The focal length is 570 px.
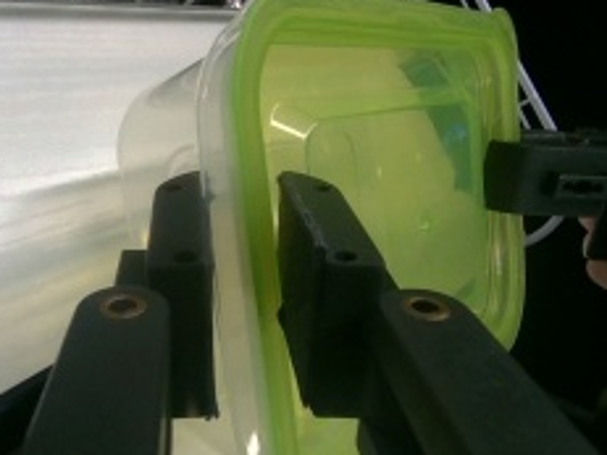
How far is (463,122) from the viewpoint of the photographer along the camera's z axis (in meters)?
0.207

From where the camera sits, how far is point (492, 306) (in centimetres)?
22.1

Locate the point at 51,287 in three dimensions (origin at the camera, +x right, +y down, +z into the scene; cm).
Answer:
(-6.4, 1.5, 13.6)

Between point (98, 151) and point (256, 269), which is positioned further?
point (98, 151)

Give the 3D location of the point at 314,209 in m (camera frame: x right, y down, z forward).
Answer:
(0.001, -0.003, 0.100)

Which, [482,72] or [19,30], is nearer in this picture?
[19,30]

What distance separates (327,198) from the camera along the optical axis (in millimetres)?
105

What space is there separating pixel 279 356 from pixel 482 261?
131mm

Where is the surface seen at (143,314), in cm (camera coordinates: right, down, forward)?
(-2.1, 1.1, 7.3)

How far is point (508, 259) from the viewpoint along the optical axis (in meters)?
0.217

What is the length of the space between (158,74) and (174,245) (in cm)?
12.0

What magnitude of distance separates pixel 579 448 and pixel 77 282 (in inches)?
4.69

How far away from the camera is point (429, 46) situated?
195 millimetres

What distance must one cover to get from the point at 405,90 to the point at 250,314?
0.397ft

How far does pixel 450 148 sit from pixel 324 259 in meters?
0.134

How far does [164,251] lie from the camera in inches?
3.38

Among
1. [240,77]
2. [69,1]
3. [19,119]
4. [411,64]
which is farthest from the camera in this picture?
[411,64]

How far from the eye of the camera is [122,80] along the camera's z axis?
0.176 m

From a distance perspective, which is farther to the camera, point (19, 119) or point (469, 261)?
point (469, 261)

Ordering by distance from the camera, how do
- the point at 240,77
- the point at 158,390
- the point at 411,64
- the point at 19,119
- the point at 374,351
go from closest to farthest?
1. the point at 158,390
2. the point at 374,351
3. the point at 240,77
4. the point at 19,119
5. the point at 411,64

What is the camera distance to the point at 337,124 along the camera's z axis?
18.2 centimetres

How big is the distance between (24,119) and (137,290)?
92mm

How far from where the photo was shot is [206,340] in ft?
0.279
